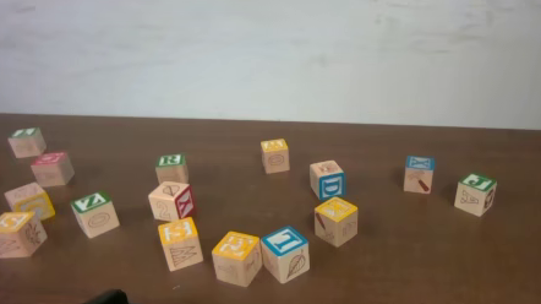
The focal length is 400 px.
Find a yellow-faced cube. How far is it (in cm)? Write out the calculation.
Pixel: (335, 215)
Opposite edges: (336, 197), (336, 245)
Size in pixels = 245 − 197 = 48 px
True size ≈ 4.6 cm
Depth = focal length × true size / size in pixels = 400 × 4.6 / 48 = 38.3 cm
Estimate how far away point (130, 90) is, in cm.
65.5
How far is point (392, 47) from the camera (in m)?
0.577
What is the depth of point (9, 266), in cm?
35.9
